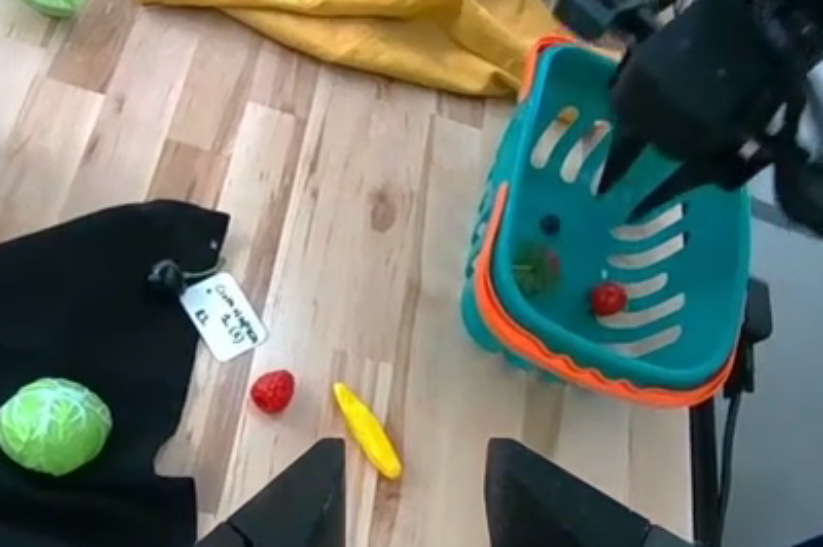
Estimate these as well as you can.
From the camera's view, to catch the white tag seen at (x=212, y=301) before it topples sideways into the red berry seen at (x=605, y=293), put the support on its right or left side? right
If the picture were gradually cropped from its left side, which of the lime-green ball or the white tag seen at (x=212, y=301) would survive longer? the white tag
In standard image coordinates, where y grows downward, which of the red berry or the lime-green ball has the larger y value? the lime-green ball
Suppose the red berry stays put and the lime-green ball gets nudged away from it. Seen from the camera, does the lime-green ball slide left or right? left
Does reaching the red berry with the camera take a longer move than reaching the lime-green ball? yes
Starting at the camera, which would the arm touch after the longer straight move, the red berry or the lime-green ball? the red berry
